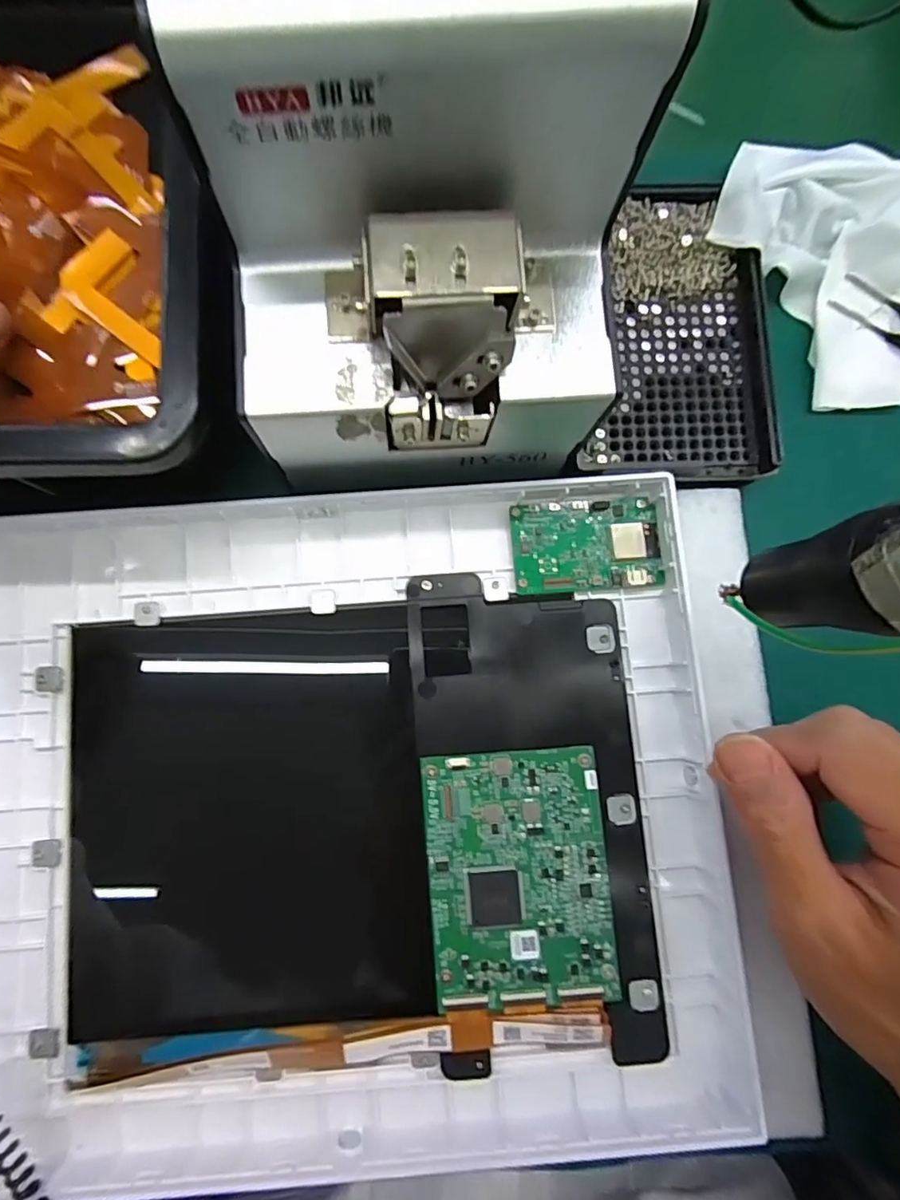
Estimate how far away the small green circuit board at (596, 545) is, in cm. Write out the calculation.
Edges: (512, 552), (660, 541)
True size ≈ 6.4 cm
Size in the image = sqrt((660 - 512)^2 + (552 - 541)^2) = 148 px
Focal length ≈ 540 px
Depth = focal length * true size / size in the image = 540 * 6.4 / 148 = 23.4 cm
